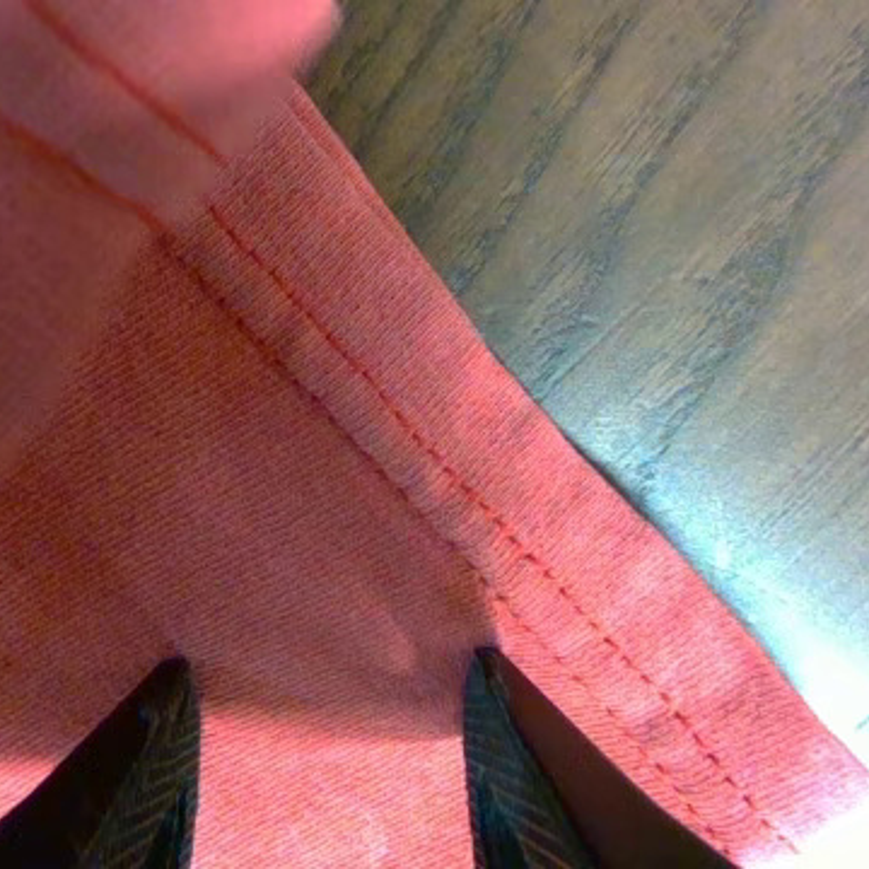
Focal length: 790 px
<question>What is the lateral distance, with direction, from the gripper tips to the red cloth at <44, 409>? Measure in m.</question>
<answer>0.030 m left</answer>
<question>Along the tool's pointing axis, how far past the tip is the red cloth at <44, 409>? Measure in m.</question>
<answer>around 0.006 m</answer>
<question>How far is the red cloth at <44, 409> from the tool's pointing line, up or down, in the wrist camera image? Measure in m.</question>
<answer>0.038 m up</answer>
